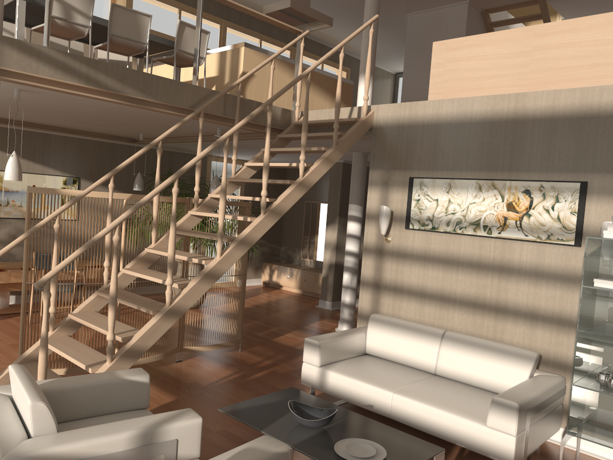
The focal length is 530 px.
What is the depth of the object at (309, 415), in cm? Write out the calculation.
Endpoints: (288, 403), (336, 412)
Real span ≈ 30.7 cm
Span in pixels = √((336 − 288)² + (412 − 403)²) = 49 px
Depth = focal length × real span ÷ span in pixels = 530 × 30.7 ÷ 49 = 332.1 cm
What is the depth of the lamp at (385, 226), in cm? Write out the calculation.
Endpoints: (386, 206), (386, 241)
Real span ≈ 34.0 cm
Span in pixels = 241 − 206 = 35 px
Depth = focal length × real span ÷ span in pixels = 530 × 34.0 ÷ 35 = 514.9 cm
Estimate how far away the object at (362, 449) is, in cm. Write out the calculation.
Endpoints: (345, 444), (375, 454)
Real span ≈ 17.4 cm
Span in pixels = √((375 − 345)² + (454 − 444)²) = 32 px
Depth = focal length × real span ÷ span in pixels = 530 × 17.4 ÷ 32 = 288.2 cm
